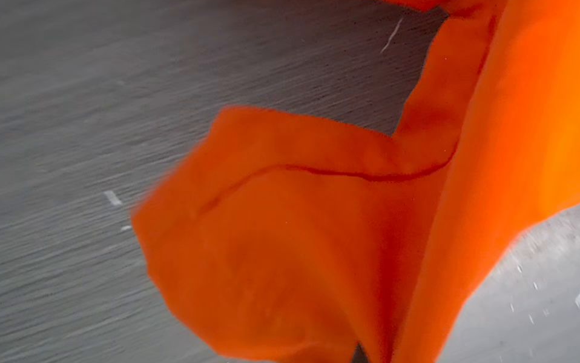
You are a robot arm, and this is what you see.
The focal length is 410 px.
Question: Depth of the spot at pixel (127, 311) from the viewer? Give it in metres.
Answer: about 0.287 metres

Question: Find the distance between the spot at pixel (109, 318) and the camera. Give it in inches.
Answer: about 11.4 inches

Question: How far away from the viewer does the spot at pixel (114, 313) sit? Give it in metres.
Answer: about 0.288 metres

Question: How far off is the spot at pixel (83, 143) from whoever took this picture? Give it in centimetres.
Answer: about 26.7 centimetres

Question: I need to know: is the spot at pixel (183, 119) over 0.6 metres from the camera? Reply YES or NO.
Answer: NO

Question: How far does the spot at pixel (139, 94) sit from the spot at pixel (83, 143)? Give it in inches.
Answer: about 1.6 inches

